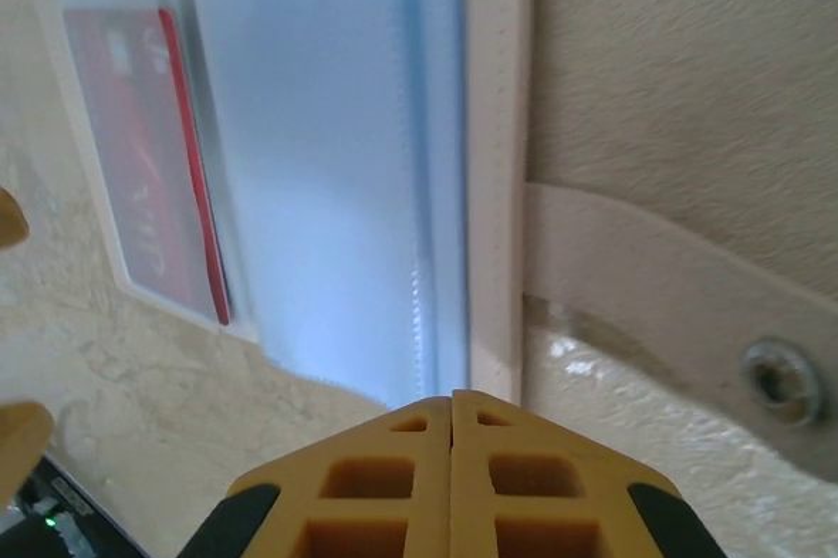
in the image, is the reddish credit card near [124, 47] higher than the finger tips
Yes.
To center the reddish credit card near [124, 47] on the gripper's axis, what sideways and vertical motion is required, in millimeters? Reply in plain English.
To center the reddish credit card near [124, 47] on the tool axis, the gripper moves 88 millimeters left and 47 millimeters up.
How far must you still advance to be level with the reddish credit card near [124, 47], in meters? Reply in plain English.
To be level with the reddish credit card near [124, 47], the gripper must still advance 0.081 meters.
